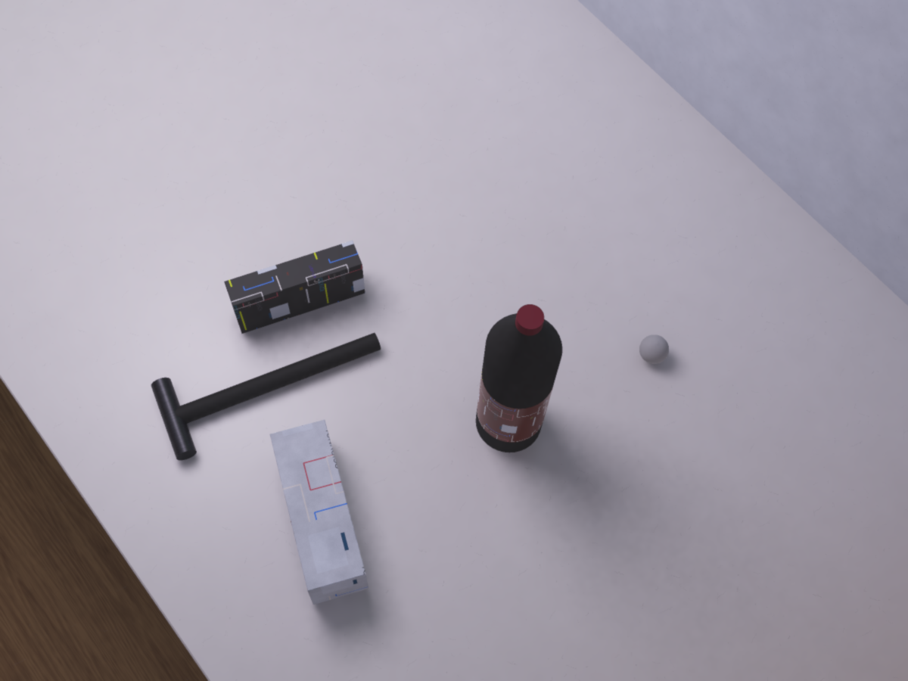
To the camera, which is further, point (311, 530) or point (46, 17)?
point (46, 17)

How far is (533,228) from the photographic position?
157.8cm

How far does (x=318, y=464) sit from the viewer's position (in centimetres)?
133.6

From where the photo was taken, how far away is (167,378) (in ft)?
4.72

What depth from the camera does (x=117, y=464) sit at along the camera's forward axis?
1.41 m

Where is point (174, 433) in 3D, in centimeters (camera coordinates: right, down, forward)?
(-35.9, 11.9, 140.2)

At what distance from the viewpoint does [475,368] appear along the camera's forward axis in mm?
1482

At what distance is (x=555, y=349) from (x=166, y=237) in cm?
63.9

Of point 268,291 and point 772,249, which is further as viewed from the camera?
point 772,249

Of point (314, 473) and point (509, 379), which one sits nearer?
point (509, 379)

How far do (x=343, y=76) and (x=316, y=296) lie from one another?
0.40 metres

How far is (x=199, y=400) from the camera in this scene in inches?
56.06

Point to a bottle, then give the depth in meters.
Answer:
(517, 379), 1.219 meters

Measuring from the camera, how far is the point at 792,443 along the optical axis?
144.9cm

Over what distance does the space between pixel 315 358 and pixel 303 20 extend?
0.60 meters

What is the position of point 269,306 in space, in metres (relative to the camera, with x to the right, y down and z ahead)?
(-0.245, -0.045, 1.456)

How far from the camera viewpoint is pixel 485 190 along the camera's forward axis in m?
1.60

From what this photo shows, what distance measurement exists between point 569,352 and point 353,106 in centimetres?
51.3
